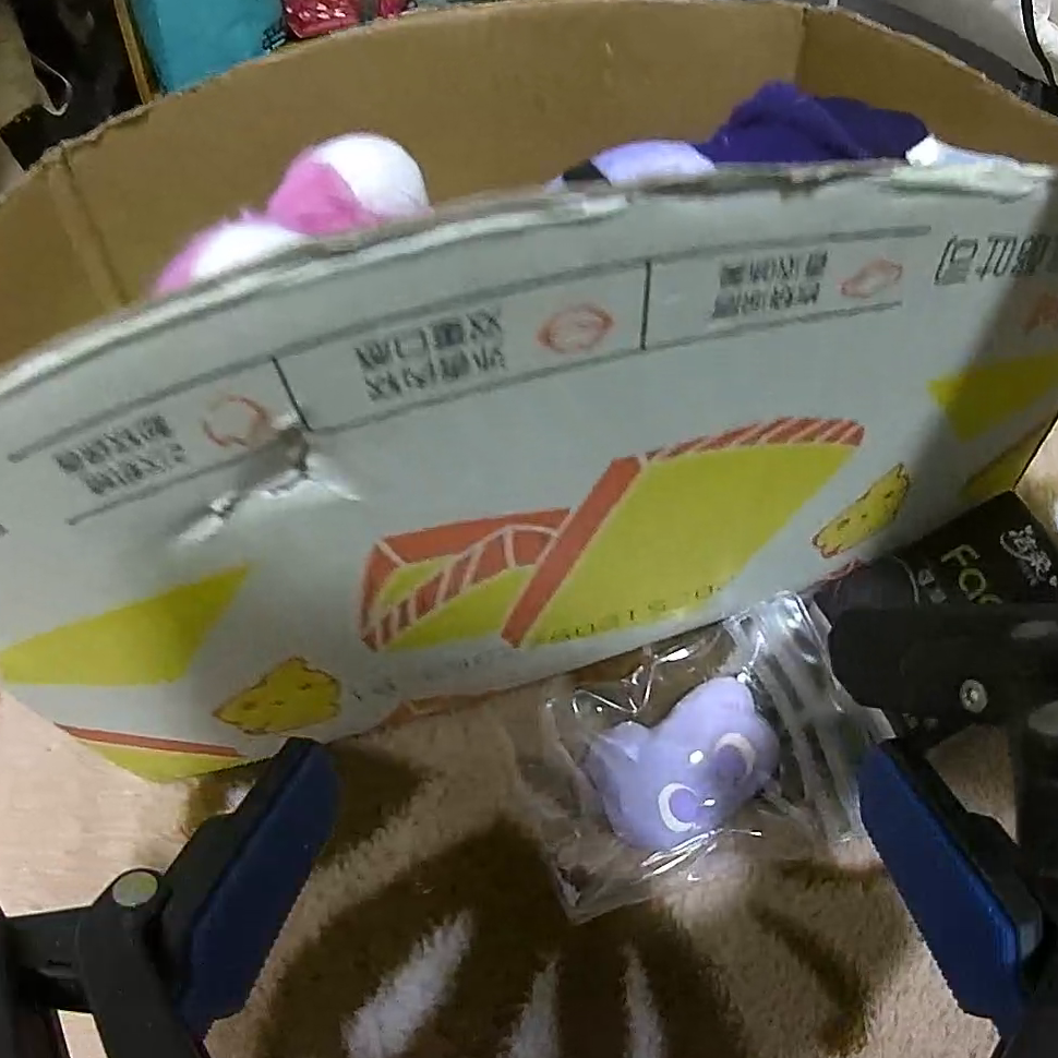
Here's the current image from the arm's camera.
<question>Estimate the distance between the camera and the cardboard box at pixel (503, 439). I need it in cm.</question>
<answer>8.3 cm</answer>
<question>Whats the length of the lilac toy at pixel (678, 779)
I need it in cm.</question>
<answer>3.9 cm</answer>
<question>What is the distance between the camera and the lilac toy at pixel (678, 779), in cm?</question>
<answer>13.1 cm</answer>
